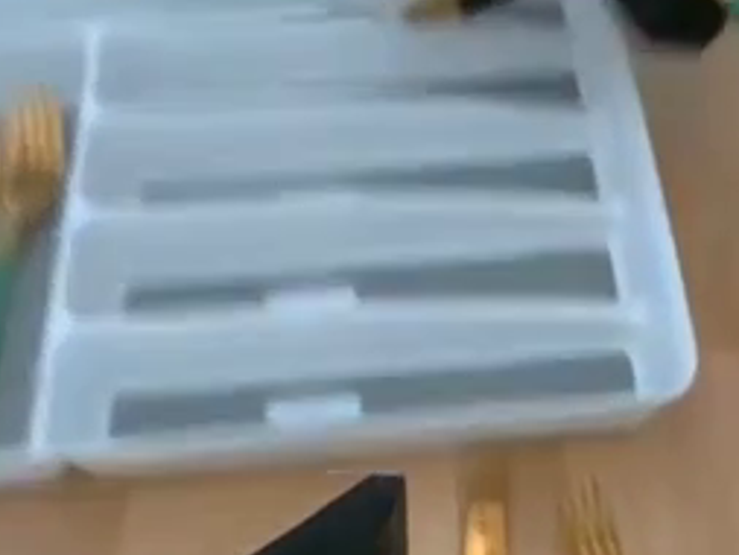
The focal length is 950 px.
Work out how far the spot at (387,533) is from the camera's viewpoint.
roughly 3.4 inches

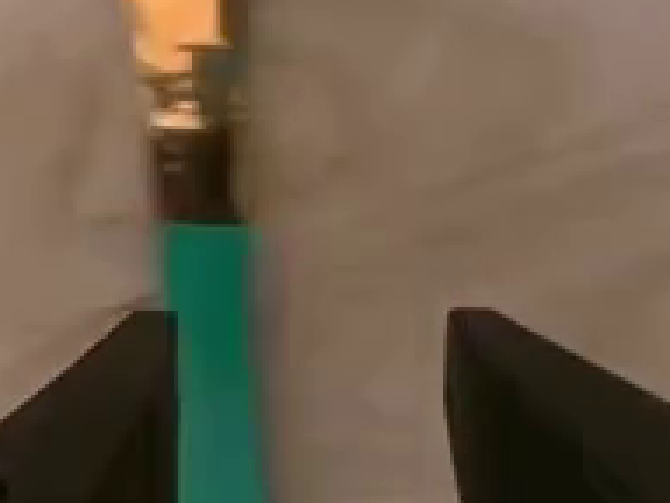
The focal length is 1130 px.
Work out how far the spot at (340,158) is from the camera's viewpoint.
roughly 4.6 inches

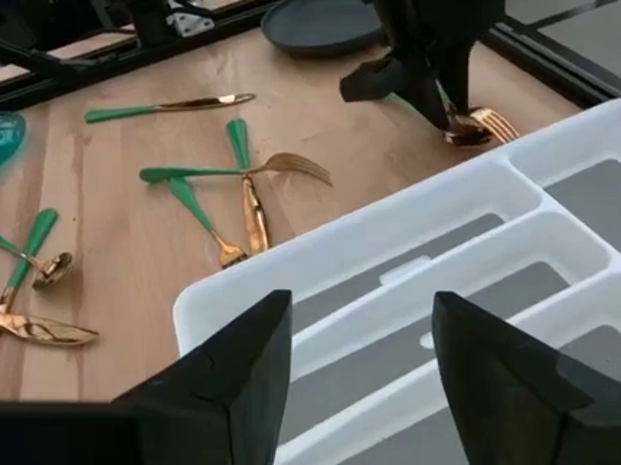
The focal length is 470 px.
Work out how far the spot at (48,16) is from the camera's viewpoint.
roughly 105.1 inches

